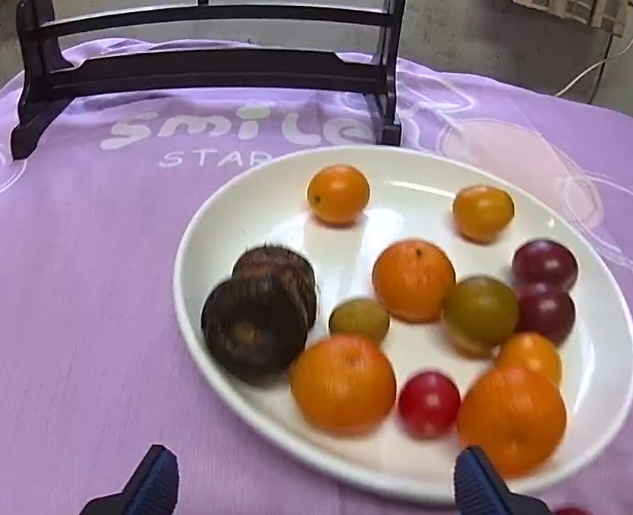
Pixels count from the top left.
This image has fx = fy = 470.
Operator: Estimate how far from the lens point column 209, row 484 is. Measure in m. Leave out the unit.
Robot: 0.176
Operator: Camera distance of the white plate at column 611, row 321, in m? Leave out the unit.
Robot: 0.234
